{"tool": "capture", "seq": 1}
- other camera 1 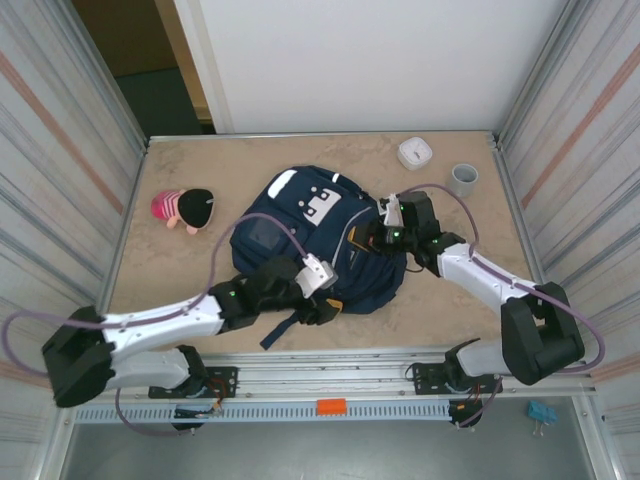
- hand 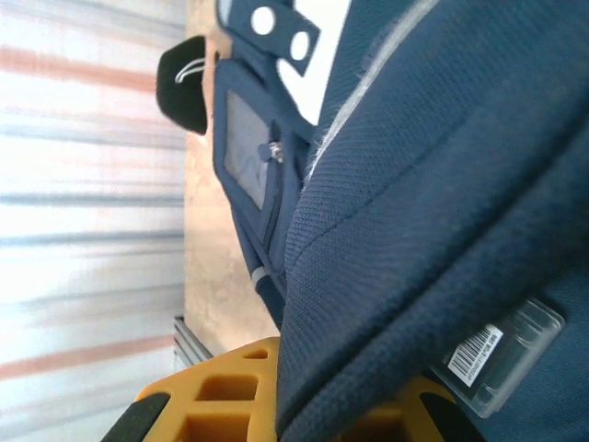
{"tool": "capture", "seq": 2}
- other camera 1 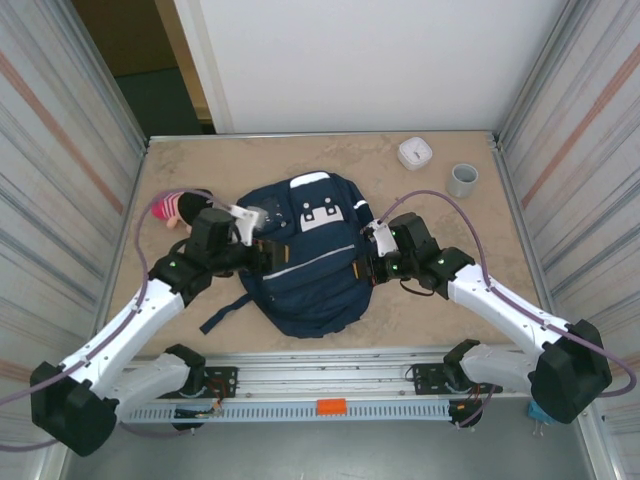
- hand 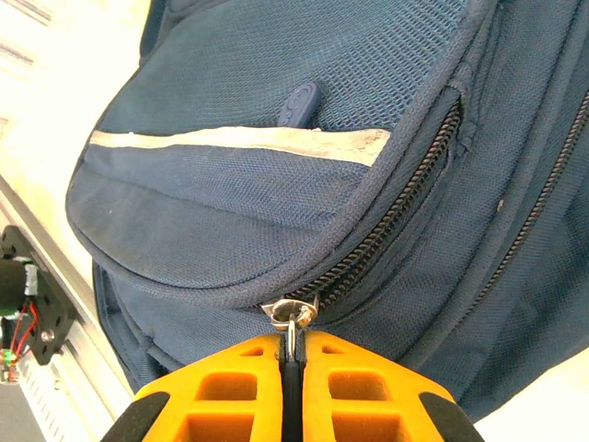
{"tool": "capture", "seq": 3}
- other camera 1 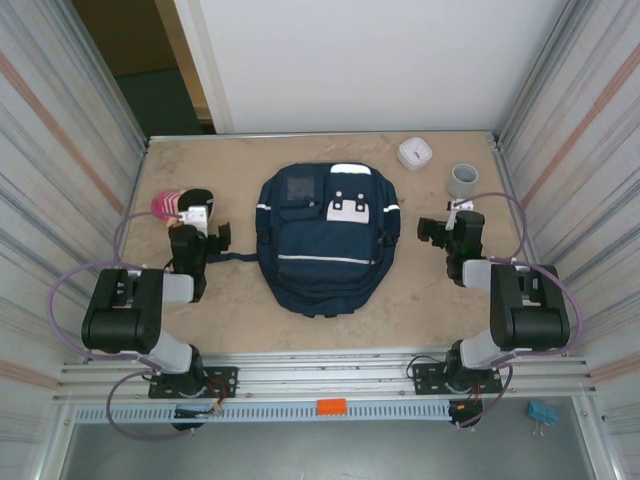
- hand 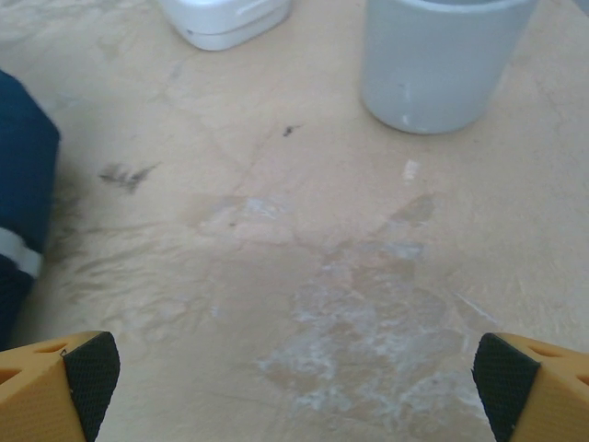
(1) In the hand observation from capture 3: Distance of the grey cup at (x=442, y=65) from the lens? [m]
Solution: 0.162 m
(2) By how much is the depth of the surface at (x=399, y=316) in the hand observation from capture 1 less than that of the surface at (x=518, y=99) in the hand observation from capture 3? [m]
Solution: 0.161 m
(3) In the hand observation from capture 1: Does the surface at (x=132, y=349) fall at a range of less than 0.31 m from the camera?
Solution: nope
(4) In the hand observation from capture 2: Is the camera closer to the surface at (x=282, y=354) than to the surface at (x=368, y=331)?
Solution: yep
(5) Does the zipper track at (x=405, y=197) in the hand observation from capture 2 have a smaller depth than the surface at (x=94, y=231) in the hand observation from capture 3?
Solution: yep
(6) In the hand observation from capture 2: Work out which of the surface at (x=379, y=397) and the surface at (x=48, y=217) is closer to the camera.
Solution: the surface at (x=379, y=397)
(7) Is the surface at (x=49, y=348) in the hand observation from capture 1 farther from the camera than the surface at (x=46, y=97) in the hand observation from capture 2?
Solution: yep
